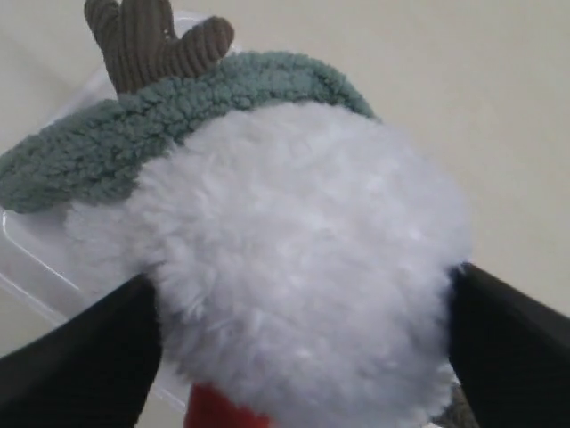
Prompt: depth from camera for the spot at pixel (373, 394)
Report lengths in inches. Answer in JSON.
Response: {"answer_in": 4.0}

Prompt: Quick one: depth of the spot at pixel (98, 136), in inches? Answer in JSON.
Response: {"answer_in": 5.7}

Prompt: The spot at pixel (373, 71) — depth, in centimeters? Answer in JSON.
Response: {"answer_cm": 34.5}

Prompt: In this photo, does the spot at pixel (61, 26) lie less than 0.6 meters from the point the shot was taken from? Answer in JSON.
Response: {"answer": true}

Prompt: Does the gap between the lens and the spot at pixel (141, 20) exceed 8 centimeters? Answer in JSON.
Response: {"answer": true}

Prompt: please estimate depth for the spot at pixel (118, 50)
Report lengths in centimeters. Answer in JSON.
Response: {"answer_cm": 14.4}

